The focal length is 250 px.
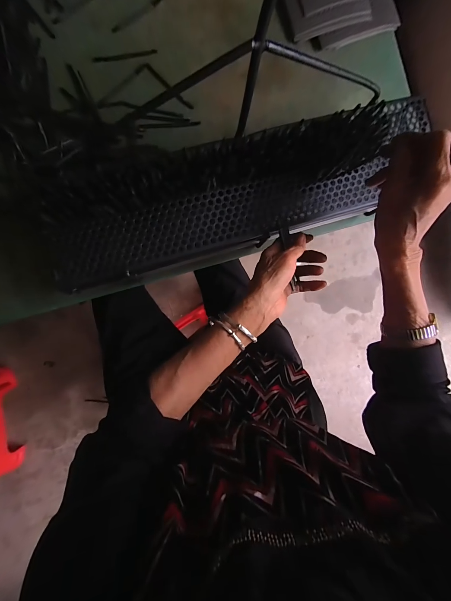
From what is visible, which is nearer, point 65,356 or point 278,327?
point 278,327

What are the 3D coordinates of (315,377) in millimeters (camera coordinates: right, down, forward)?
(384, 329, 1086)

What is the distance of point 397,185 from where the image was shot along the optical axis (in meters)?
0.284

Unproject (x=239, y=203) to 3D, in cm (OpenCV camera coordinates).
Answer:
(2.0, -14.2, 37.3)

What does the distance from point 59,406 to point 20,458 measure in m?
0.228

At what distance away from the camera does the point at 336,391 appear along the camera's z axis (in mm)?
1127

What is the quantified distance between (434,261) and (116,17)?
1418mm

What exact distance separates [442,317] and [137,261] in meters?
1.430

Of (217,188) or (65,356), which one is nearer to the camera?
(217,188)

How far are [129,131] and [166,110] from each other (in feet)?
0.238

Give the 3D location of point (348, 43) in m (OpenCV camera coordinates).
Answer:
(0.232, -0.486, 0.481)

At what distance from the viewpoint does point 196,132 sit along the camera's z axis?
45.5 cm

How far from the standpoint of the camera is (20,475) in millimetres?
1031

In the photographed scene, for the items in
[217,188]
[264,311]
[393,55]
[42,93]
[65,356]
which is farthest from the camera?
[65,356]

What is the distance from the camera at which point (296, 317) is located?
42.13 inches

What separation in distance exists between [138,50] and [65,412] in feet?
3.865

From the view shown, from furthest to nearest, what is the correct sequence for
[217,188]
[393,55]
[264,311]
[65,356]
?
[65,356], [393,55], [217,188], [264,311]

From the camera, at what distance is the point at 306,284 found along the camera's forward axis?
365 mm

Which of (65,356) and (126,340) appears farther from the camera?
(65,356)

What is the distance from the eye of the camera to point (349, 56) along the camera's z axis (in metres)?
0.491

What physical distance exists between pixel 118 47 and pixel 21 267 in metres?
0.404

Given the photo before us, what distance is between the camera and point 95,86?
42.4cm

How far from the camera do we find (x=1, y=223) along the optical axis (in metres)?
0.407
